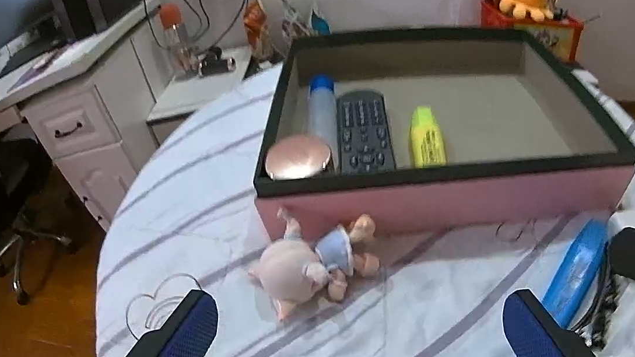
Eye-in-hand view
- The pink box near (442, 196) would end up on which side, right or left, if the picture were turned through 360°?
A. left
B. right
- B
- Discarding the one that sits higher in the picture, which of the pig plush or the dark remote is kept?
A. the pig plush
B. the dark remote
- A
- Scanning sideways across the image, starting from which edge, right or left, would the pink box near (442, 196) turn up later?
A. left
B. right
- A
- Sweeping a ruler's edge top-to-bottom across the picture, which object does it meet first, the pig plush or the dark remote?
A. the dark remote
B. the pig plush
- A
